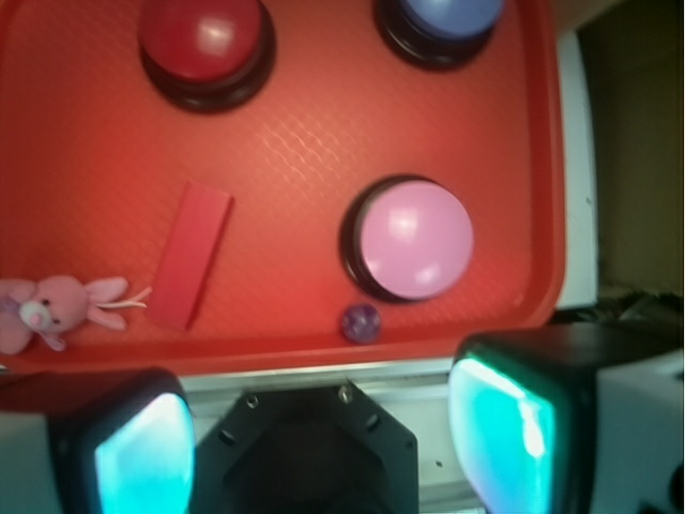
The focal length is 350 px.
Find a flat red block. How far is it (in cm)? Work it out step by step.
Position in the image: (191, 254)
Opposite edges: (164, 326), (211, 188)
Apparent size = √((211 - 164)² + (326 - 188)²) = 146 px
Real size ≈ 9.1 cm
Distance from the camera = focal length × real size / apparent size = 350 × 9.1 / 146 = 21.8 cm
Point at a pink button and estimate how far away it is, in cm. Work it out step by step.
Position in the image: (412, 239)
Opposite edges: (389, 186), (442, 293)
Apparent size = √((442 - 389)² + (293 - 186)²) = 119 px
Real size ≈ 7.2 cm
Distance from the camera = focal length × real size / apparent size = 350 × 7.2 / 119 = 21.2 cm
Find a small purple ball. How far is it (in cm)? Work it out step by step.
Position in the image: (360, 322)
Opposite edges: (340, 324), (380, 324)
Apparent size = 380 - 340 = 40 px
Real size ≈ 2.5 cm
Distance from the camera = focal length × real size / apparent size = 350 × 2.5 / 40 = 21.9 cm
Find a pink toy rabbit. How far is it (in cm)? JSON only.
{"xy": [48, 311], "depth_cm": 19.6}
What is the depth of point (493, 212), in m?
0.249
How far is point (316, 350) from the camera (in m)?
0.229
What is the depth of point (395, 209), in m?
0.207
